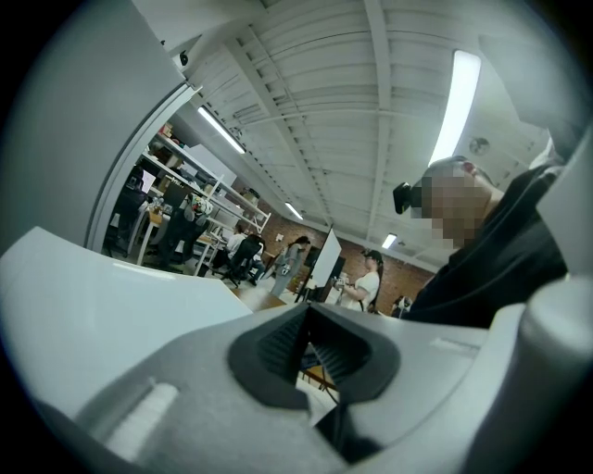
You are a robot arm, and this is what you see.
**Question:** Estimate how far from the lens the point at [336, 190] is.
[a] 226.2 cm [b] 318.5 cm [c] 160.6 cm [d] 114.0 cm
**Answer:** b

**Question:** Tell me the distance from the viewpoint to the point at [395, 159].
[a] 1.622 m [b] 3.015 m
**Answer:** a

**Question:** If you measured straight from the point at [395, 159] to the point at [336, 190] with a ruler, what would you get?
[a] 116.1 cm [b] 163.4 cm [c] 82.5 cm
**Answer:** b

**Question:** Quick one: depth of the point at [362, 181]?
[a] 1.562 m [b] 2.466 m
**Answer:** b

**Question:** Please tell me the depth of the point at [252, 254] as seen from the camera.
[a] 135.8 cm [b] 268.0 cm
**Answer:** b

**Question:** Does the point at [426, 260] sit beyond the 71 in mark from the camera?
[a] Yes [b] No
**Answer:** a

